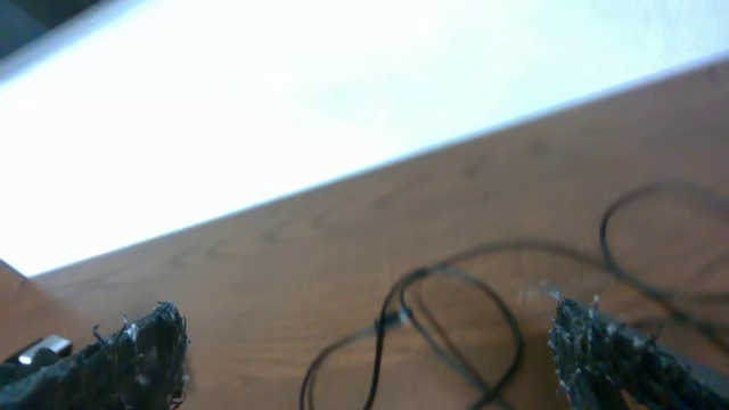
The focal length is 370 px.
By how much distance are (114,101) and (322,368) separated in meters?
0.524

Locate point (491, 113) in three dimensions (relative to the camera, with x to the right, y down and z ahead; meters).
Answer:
(0.196, -0.135, 0.554)

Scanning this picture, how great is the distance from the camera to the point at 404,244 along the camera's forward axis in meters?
0.460

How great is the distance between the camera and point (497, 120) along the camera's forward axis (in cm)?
55.9

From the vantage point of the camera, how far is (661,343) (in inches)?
10.69

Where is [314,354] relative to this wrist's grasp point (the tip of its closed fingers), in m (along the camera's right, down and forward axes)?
(-0.048, 0.125, 0.293)

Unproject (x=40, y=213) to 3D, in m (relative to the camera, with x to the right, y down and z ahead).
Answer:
(-0.647, 0.020, 0.738)

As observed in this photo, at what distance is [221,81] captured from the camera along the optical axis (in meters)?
0.549

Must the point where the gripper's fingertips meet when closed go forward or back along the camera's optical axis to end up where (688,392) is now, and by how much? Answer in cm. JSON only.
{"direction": "back", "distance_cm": 3.7}

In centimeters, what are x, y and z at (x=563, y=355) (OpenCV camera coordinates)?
(4.7, 3.5, 8.5)

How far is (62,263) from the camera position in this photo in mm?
831

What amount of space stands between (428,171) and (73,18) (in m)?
0.557

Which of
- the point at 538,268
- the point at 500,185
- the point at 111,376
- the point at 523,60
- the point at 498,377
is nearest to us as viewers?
the point at 111,376

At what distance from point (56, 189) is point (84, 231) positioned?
107 mm

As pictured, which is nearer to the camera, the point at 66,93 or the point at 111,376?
the point at 111,376

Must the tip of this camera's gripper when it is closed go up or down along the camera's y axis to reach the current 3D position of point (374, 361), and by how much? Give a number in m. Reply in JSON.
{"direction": "down", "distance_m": 0.117}

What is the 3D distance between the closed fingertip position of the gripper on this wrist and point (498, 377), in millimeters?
256

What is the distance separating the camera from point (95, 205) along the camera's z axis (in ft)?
2.346

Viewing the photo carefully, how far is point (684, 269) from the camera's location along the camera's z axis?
30.5cm

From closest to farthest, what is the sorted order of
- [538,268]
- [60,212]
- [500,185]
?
[538,268]
[500,185]
[60,212]

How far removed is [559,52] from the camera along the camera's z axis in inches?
19.58

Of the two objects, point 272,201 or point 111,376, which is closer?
point 111,376

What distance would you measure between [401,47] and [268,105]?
0.712 ft

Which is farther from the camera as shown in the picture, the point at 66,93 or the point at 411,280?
the point at 66,93

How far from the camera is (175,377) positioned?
9.1cm

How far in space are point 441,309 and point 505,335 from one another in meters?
0.066

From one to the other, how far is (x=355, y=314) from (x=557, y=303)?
7.86 inches
